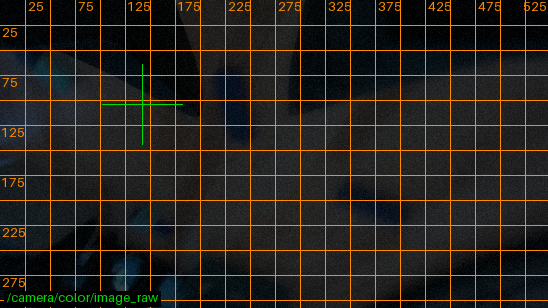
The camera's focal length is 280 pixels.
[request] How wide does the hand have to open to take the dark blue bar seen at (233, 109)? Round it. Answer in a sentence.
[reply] My estimate is 3 cm.
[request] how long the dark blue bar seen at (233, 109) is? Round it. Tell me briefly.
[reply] Best guess, 8 cm.
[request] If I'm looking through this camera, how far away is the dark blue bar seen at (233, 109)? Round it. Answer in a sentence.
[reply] It's 26 cm away.
